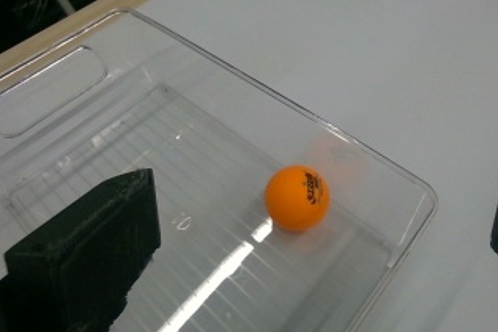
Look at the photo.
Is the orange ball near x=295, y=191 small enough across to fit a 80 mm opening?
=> yes
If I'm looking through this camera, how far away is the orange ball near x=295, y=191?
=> 19.8 cm
